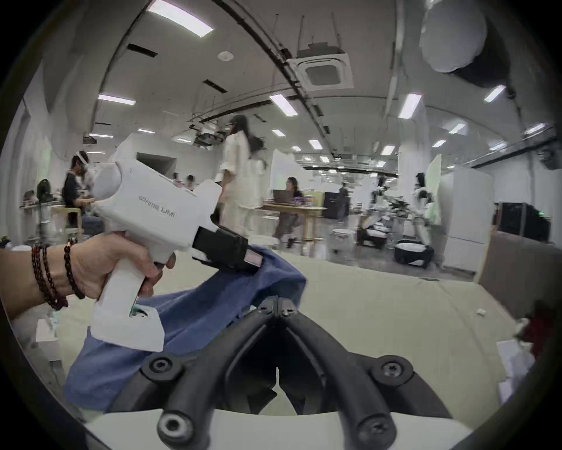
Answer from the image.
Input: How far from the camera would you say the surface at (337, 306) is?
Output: I'd estimate 50.9 centimeters.
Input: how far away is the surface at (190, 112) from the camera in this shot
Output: Depth: 586.8 centimeters.
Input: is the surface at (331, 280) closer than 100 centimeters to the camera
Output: yes
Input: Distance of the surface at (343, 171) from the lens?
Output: I'd estimate 748.5 centimeters.
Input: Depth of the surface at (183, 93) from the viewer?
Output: 448.2 centimeters, roughly.
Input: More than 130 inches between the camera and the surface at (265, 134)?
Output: yes
